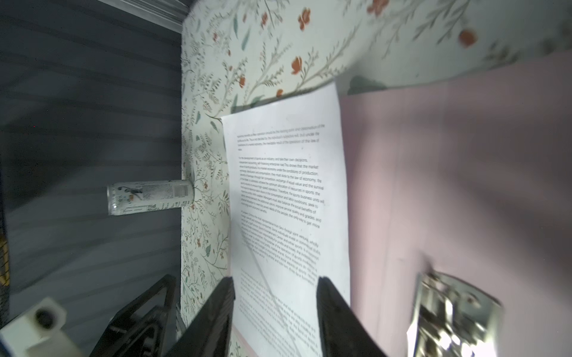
<question>Would a gripper nudging the metal clip straight to the image's vertical midline push it right or left?</question>
<answer>left</answer>
<question>As the wrist camera sees it, which direction, left or right, takes the gripper away from contact with the metal clip?</question>
<answer>left</answer>
